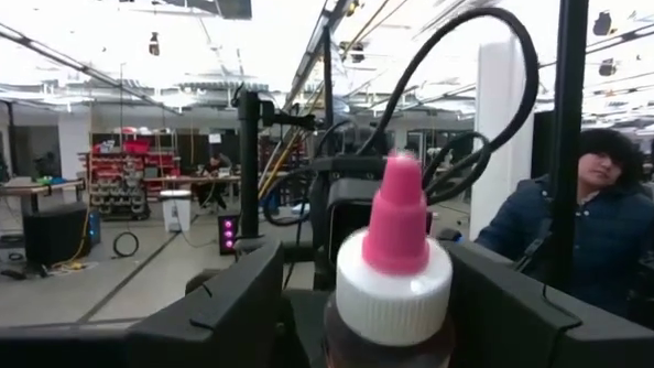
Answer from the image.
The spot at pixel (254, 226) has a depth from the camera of 100 cm.
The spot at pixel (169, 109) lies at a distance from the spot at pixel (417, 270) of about 600 cm.
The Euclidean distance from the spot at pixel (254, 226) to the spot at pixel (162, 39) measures 450 cm.
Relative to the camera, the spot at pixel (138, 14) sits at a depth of 394 cm.
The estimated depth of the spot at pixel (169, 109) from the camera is 545 cm.
